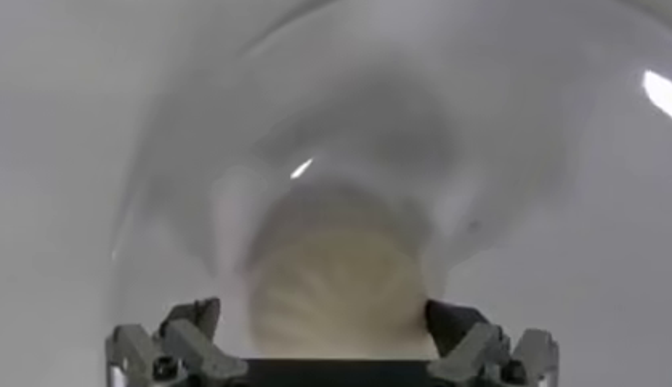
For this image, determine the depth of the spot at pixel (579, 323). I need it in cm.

25.3

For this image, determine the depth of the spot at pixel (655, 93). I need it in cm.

23.7

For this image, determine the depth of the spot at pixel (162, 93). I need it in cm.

23.6

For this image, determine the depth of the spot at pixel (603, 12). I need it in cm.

23.0

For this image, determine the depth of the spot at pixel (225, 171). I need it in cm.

22.7

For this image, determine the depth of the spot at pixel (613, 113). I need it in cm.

24.1

